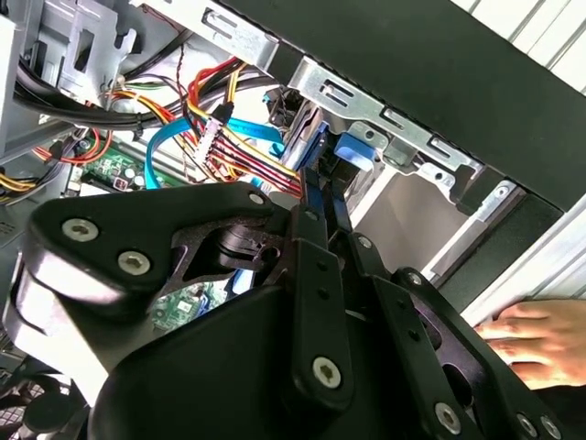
> How far does the camera sit from the surface at (156, 118)?
About 25.3 cm from the camera.
> Tell me: the surface at (175, 280) or the surface at (580, 177), which is nearer the camera?
The closer one is the surface at (175, 280).
> Less than 30 cm between the lens and the surface at (491, 88)?
Yes.
> So how far is the surface at (372, 366) from the surface at (87, 115)?
I get 22.9 cm.
> Estimate depth: the surface at (87, 115).
22.7 cm from the camera.
